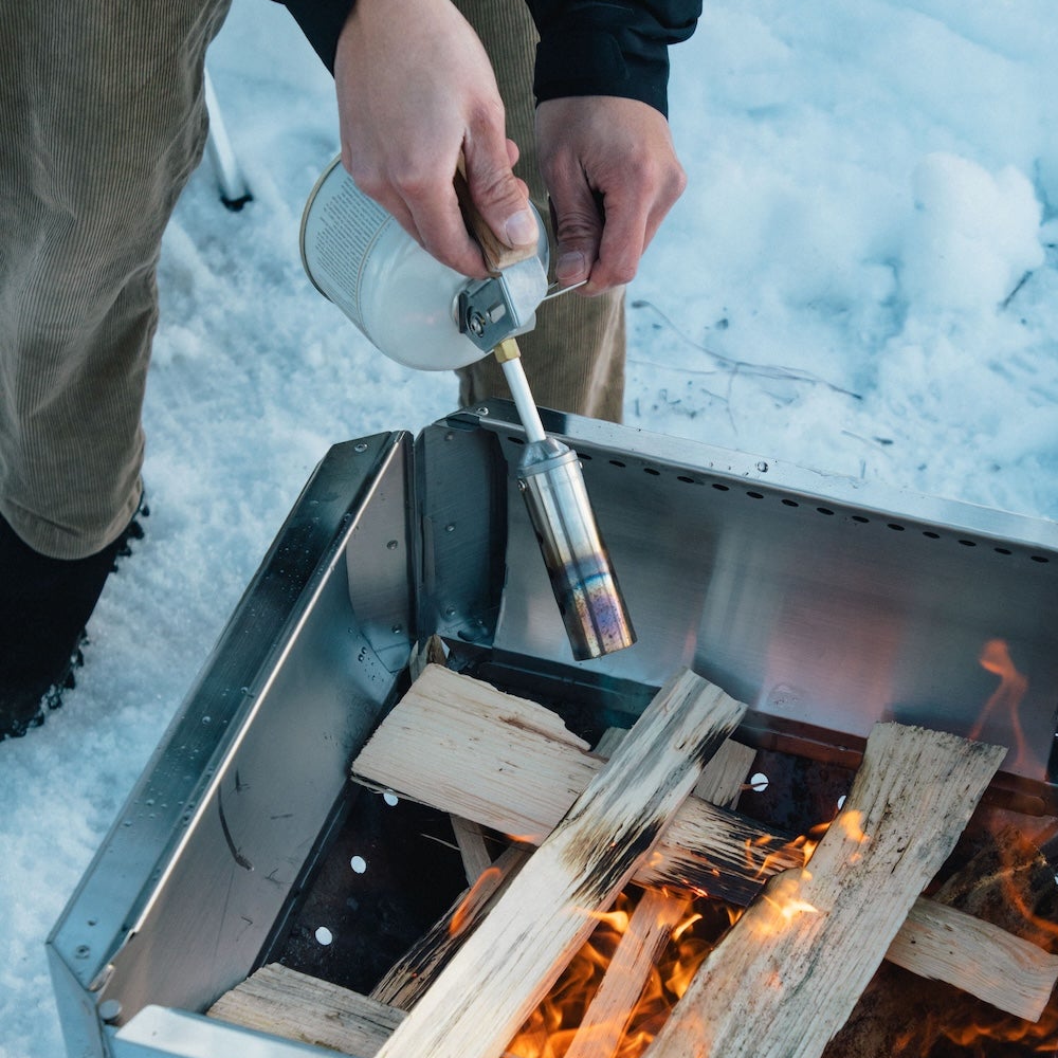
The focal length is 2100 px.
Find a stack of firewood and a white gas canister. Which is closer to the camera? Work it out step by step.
Stack of firewood: pixel (662, 874), depth ≈ 96.7 cm
White gas canister: pixel (381, 276), depth ≈ 86.7 cm
Comparison: 86.7 < 96.7
Answer: white gas canister
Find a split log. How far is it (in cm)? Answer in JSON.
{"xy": [690, 854], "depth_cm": 97.3}
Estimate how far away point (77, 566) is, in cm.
128.8
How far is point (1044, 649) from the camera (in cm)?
99.8
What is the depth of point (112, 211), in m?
1.067
